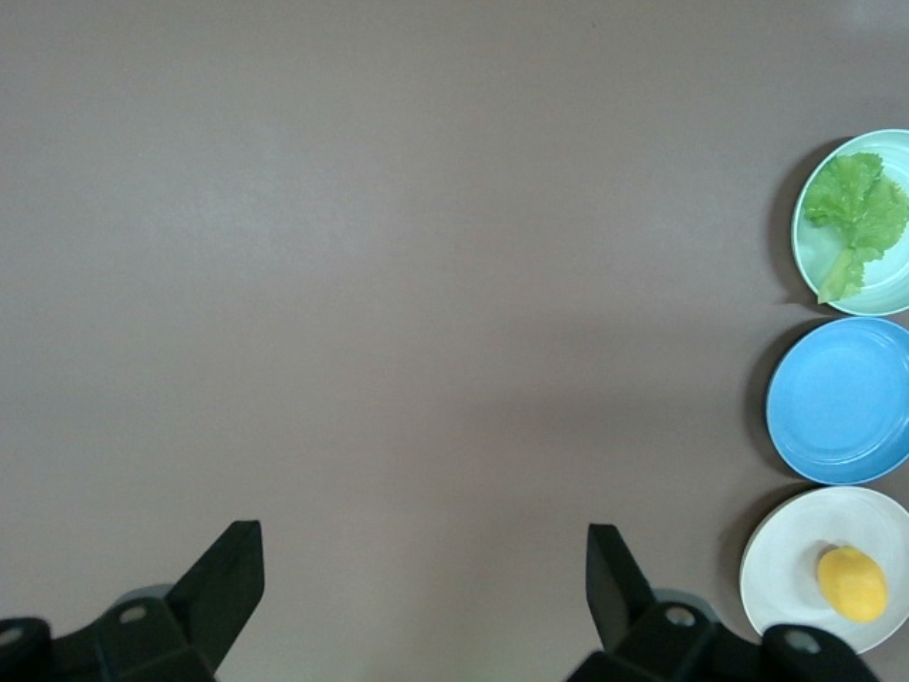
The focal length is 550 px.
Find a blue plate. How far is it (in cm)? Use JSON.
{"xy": [838, 398], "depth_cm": 64.0}
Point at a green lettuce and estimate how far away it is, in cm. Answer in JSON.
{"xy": [854, 199], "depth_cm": 59.8}
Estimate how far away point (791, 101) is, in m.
0.594
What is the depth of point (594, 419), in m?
0.640
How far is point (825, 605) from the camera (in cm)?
68.6
